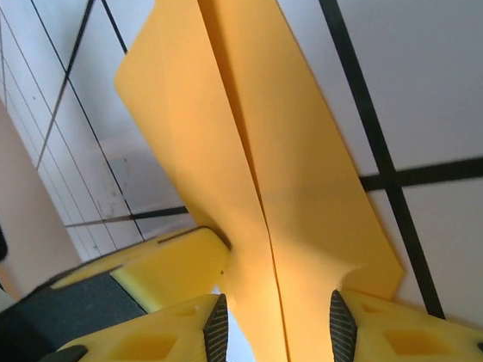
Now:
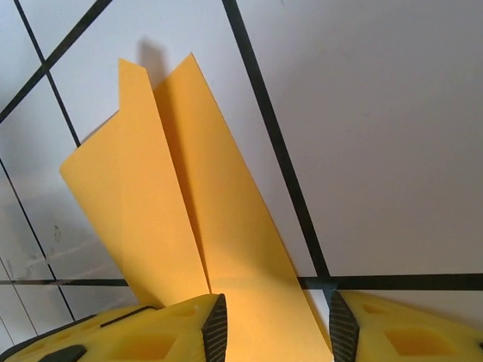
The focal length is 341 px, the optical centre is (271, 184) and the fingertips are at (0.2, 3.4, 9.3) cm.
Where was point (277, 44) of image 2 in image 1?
out of view
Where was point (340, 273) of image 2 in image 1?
[409, 165]
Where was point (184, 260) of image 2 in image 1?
[235, 175]
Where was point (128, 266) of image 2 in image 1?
[182, 183]
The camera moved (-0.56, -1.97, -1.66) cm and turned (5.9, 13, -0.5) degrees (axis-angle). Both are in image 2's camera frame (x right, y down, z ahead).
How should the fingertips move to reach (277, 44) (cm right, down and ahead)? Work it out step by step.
In image 1: out of view, so can't triangulate
Depth ≈ 7.8 cm
Right of the camera = (x − centre x) × depth ÷ focal length = (277 − 271) × 7.8 ÷ 341 = 0.1 cm
Down from the camera = (y − centre y) × depth ÷ focal length = (44 − 184) × 7.8 ÷ 341 = -3.2 cm
From the fingertips = (right, down, depth) − fingertips = (0.1, -3.2, 7.8) − (0.2, 3.4, 9.3) = (-0.1, -6.6, -1.5) cm
Between the fingers? no
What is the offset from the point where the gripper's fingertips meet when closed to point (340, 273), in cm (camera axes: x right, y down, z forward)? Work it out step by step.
In image 1: (409, 165)
Lens distortion: small
Without the rotation = (409, 165) rotated by (-5.9, -13, 0.5) degrees = (325, 201)
Parallax in y = 201 − 273 = -72 px
Pixels from centre = 201 − 184 = 17 px
Depth = (focal length × move down − pixels from centre × move ahead) ÷ parallax = (341 × (-1.97) − 17 × (-1.66)) ÷ (-72) = (-671.77 − (-28.22)) ÷ (-72) = -643.55 ÷ (-72) = 8.9 cm
Right of the camera = (x − centre x) × depth ÷ focal length = (340 − 271) × 8.9 ÷ 341 = 1.8 cm
Down from the camera = (y − centre y) × depth ÷ focal length = (273 − 184) × 8.9 ÷ 341 = 2.3 cm
From the fingertips = (right, down, depth) − fingertips = (1.8, 2.3, 8.9) − (0.2, 3.4, 9.3) = (1.6, -1.1, -0.4) cm
Between the fingers? maybe
